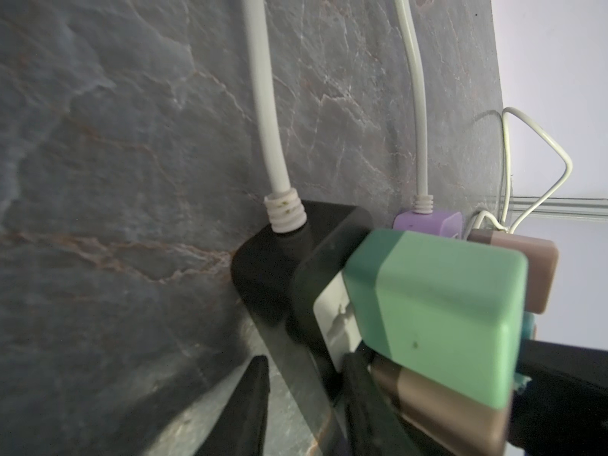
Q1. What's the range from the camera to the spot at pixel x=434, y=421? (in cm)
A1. 9.3 cm

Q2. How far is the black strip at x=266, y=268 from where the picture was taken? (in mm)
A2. 82 mm

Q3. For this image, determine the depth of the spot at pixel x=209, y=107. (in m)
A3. 0.081 m

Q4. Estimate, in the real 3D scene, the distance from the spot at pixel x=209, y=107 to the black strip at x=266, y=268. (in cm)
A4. 5.1 cm

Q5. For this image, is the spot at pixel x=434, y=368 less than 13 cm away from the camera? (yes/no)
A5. yes

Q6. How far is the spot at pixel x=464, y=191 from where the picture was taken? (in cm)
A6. 30.4 cm

